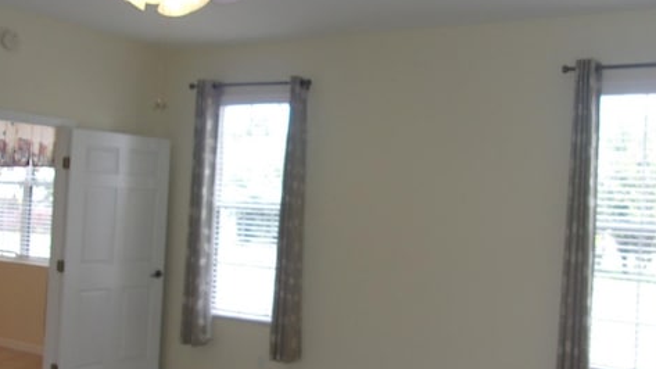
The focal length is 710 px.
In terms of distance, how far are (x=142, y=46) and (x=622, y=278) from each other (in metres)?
4.12

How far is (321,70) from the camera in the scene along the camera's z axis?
524 cm

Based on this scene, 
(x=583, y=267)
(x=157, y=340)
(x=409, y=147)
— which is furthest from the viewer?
(x=157, y=340)

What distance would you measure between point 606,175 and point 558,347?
1068mm

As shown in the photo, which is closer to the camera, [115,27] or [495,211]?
[495,211]

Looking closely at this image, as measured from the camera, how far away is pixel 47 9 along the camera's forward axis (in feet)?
16.2

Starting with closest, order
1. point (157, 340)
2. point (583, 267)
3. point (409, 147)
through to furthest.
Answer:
1. point (583, 267)
2. point (409, 147)
3. point (157, 340)

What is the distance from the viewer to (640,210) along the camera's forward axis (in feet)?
13.3

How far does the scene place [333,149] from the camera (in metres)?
5.16

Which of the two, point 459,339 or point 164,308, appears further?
point 164,308

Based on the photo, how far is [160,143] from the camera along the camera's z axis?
581 centimetres

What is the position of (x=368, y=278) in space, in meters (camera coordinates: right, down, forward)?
(0.28, 0.66, 4.96)

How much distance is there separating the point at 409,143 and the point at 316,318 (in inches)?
57.0

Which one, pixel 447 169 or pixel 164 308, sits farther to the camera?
pixel 164 308

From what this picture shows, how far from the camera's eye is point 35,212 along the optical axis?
22.8ft

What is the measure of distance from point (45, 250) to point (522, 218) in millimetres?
4700

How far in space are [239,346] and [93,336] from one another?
1.08 m

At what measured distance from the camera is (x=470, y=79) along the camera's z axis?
4604 mm

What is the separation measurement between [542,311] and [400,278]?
1.00 meters

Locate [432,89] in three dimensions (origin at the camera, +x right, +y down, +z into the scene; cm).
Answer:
(70, -64, 475)

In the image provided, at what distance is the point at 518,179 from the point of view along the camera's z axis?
14.5ft

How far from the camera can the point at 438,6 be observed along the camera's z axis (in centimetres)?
423

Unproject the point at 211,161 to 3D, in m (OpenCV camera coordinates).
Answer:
(-0.91, -0.18, 5.61)
